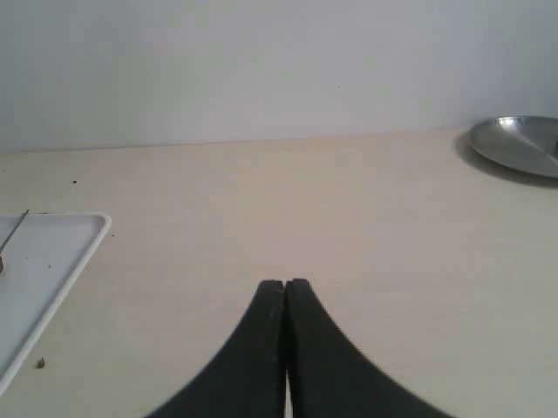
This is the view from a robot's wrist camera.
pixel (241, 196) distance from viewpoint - 53.3 cm
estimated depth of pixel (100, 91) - 62.8 cm
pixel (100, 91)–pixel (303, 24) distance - 30.6 cm
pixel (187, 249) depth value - 44.3 cm
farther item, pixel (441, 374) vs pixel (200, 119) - pixel (200, 119)
